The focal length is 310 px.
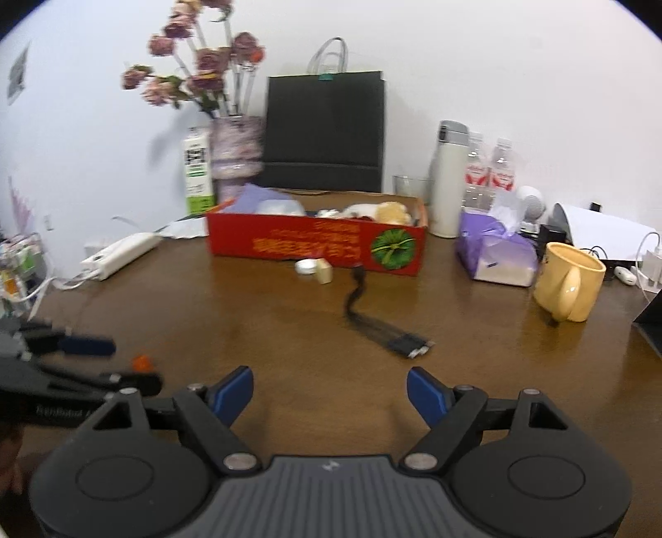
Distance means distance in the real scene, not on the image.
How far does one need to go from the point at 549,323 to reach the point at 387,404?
0.25 m

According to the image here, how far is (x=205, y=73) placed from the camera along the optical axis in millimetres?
444

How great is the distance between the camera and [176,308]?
1.060ft

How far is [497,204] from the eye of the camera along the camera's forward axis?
17.54 inches

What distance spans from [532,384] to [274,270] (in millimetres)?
341

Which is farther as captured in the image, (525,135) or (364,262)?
(525,135)

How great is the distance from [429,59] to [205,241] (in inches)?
24.22

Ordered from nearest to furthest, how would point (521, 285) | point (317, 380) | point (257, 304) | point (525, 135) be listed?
point (317, 380) < point (257, 304) < point (521, 285) < point (525, 135)

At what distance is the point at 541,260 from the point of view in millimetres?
499

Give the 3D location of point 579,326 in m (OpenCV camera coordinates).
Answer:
(0.317, 0.037, 0.300)

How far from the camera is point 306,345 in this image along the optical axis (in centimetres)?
27.7

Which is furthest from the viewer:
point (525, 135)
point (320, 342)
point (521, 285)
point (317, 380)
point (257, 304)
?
point (525, 135)

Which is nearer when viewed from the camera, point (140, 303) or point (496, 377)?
point (496, 377)

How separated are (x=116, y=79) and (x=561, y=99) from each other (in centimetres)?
131.9

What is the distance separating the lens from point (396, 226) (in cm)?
37.8

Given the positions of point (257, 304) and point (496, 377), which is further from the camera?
point (257, 304)

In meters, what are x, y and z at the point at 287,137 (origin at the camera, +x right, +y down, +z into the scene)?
(-0.094, -0.332, 0.575)

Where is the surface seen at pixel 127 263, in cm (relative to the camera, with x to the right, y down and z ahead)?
(-34.8, -5.7, 43.6)

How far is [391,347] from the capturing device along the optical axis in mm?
270

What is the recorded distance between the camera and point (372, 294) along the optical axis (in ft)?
1.19

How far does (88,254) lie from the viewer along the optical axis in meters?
1.04

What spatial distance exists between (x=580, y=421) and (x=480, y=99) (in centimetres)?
65.6

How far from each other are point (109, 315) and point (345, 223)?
325mm
